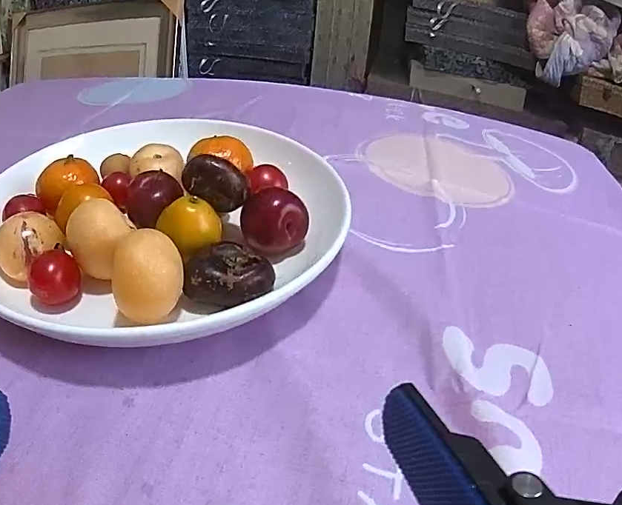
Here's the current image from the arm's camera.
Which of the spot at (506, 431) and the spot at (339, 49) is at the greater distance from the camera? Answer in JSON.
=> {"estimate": "spot at (339, 49)"}
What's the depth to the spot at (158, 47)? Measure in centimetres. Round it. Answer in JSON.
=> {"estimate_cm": 120}
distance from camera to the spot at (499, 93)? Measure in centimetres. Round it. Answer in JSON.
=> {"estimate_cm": 117}
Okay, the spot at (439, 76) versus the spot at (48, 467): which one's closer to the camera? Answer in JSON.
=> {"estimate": "spot at (48, 467)"}
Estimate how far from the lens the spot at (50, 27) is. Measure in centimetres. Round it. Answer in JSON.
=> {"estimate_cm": 119}
